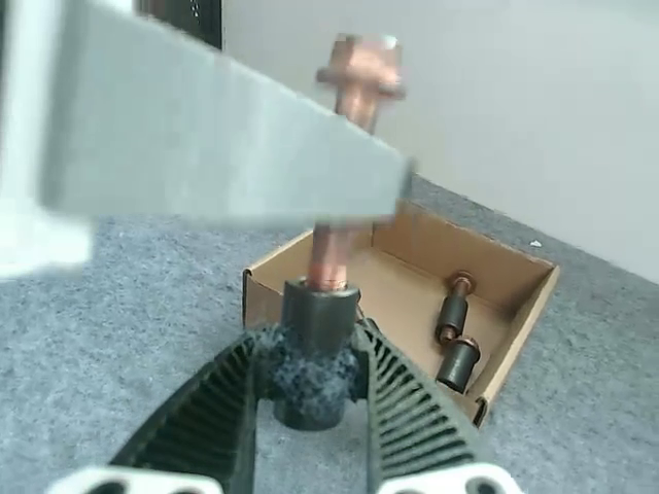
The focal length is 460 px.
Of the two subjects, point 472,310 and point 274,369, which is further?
point 472,310

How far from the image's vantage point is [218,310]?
0.32m

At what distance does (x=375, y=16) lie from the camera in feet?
1.71

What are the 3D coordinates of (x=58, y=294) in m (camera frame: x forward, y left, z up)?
(0.309, 0.187, -0.032)

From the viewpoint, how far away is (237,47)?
689mm

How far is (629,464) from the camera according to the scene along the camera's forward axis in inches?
10.05

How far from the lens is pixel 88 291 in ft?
1.03

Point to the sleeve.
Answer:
(317,314)

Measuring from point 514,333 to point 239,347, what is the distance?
0.21m

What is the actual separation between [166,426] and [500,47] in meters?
0.46

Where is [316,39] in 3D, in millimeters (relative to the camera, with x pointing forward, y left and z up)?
(586, 30, 261)

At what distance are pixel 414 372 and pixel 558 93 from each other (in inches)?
15.94

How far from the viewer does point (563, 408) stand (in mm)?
284

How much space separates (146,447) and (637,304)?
0.42 metres

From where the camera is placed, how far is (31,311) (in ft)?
0.96

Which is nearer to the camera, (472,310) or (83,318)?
(83,318)

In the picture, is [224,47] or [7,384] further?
[224,47]

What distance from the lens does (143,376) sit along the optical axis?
0.26 meters
